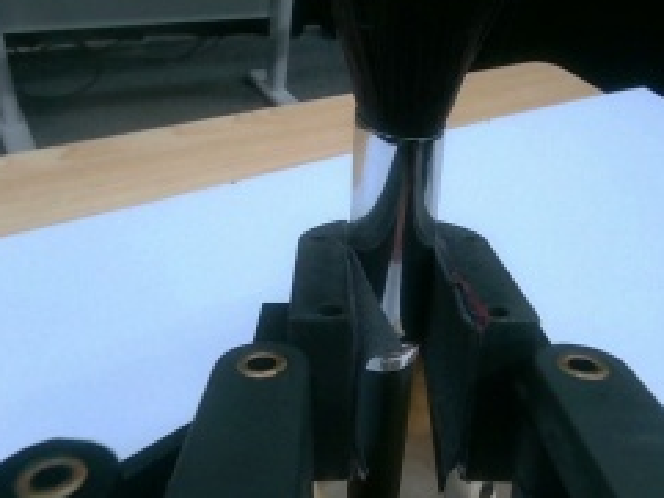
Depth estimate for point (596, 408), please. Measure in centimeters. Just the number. 6.4
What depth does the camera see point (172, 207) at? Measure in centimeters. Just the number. 31.1
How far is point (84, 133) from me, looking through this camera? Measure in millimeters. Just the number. 1562
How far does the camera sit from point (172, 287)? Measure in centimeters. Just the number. 27.0
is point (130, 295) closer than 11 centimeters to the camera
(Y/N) N
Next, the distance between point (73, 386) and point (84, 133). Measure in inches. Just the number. 58.7
